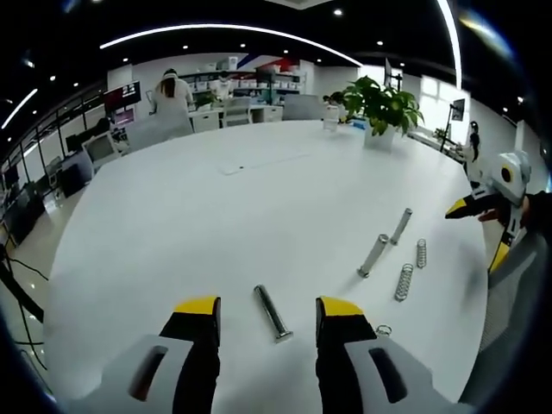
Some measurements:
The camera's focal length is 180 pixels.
Which is nearer to us in this shot, point [267, 166] or point [267, 348]?
Point [267, 348], I think.

In this image, which is closer: point [255, 150] or point [240, 122]?
Point [255, 150] is nearer.

Which one is closer up, point [211, 141] or point [249, 105]?
point [211, 141]

Give the depth of point [416, 279] relative to the camera.
Somewhere near 17.1 cm.

Give the 3D distance separating point [267, 166] and point [249, 105].
Straight line: 272.6 cm.

